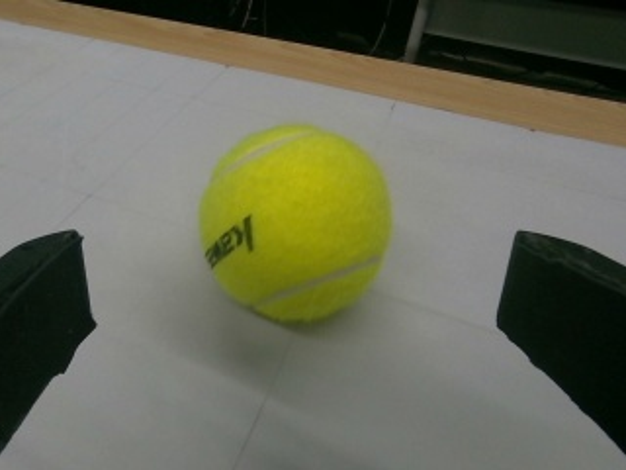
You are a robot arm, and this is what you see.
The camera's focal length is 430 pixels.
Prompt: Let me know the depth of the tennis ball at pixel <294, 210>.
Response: 4.7 in

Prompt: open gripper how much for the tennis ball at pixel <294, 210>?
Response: 2.3 in

